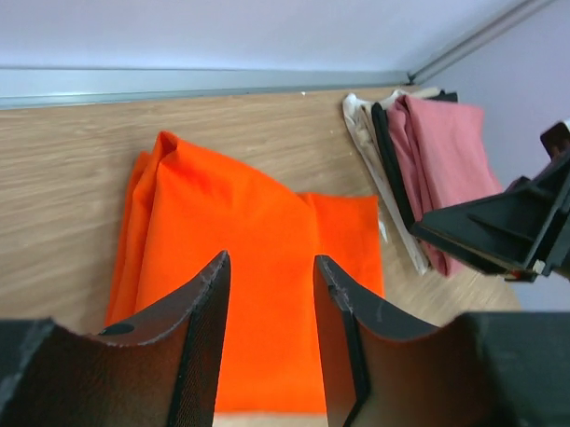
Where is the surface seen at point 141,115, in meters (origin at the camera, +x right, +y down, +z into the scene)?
(-0.115, -0.078, 0.290)

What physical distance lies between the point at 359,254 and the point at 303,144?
14.2 cm

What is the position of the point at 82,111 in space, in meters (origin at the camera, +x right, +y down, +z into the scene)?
(-0.146, -0.074, 0.262)

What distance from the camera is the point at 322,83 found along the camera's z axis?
0.48m

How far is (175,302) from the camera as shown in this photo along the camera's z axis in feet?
0.30

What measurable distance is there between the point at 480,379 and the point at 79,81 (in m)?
0.31

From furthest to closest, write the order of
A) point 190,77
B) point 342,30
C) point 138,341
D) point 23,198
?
point 342,30, point 190,77, point 23,198, point 138,341

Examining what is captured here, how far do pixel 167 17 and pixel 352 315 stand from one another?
0.887 feet

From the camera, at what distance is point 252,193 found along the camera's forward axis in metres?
0.29

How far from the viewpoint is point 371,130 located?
450 millimetres

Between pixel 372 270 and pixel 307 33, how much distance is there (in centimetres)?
25.3

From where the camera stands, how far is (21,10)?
21.1 cm

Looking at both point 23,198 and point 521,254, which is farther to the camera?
point 521,254

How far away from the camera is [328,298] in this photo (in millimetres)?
100

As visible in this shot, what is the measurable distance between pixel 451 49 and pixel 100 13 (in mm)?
601

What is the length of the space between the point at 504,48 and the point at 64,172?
67.1 centimetres

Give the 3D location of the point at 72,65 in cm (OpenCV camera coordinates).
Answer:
(-15.8, -11.0, 26.9)

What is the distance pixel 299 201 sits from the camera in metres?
0.32

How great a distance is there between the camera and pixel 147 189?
0.798ft

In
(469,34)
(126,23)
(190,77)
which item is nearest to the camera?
(126,23)

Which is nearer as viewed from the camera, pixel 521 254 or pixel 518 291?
pixel 521 254

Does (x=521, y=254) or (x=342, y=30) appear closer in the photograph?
(x=521, y=254)

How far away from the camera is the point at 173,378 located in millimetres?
61
